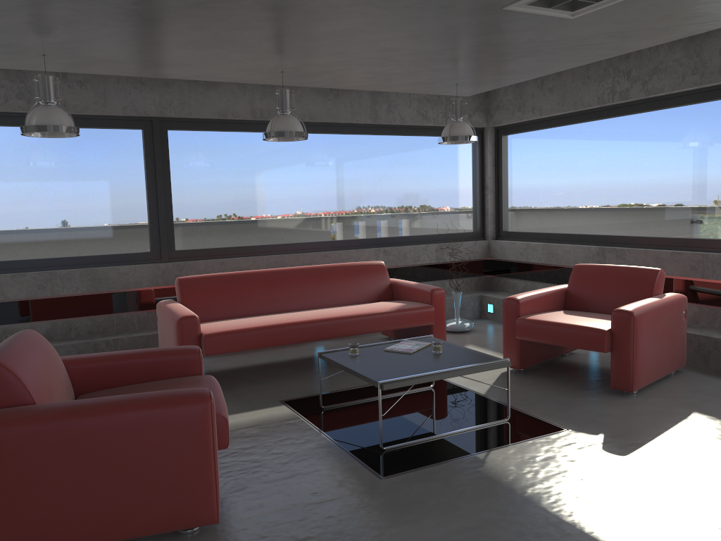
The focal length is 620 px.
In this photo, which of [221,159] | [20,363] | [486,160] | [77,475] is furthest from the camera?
[486,160]

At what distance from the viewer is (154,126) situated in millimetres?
6389

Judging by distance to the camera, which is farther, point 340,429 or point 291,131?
point 291,131

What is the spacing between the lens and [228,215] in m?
6.89

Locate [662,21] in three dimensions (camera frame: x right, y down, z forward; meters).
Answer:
(1.99, -1.64, 4.10)

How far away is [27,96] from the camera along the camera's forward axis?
5.78m

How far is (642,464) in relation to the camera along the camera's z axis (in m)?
3.53

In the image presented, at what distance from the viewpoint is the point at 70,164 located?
6.13 metres

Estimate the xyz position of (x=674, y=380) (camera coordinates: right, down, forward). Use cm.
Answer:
(256, 90, 508)

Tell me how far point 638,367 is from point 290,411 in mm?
2630

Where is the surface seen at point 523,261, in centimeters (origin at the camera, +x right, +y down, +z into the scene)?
(204, -11, 782)

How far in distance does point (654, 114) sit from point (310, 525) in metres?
5.33

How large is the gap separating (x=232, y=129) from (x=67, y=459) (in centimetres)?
471

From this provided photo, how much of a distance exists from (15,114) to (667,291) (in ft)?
21.0

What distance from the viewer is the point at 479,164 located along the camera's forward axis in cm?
833

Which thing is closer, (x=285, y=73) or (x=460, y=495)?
(x=460, y=495)

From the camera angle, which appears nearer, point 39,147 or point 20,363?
point 20,363

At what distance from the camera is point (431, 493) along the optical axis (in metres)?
3.26

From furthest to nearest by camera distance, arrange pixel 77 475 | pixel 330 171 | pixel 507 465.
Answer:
1. pixel 330 171
2. pixel 507 465
3. pixel 77 475

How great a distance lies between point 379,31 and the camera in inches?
162

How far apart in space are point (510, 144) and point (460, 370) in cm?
488

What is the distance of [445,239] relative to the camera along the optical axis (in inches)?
322

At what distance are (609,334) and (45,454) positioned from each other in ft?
12.7
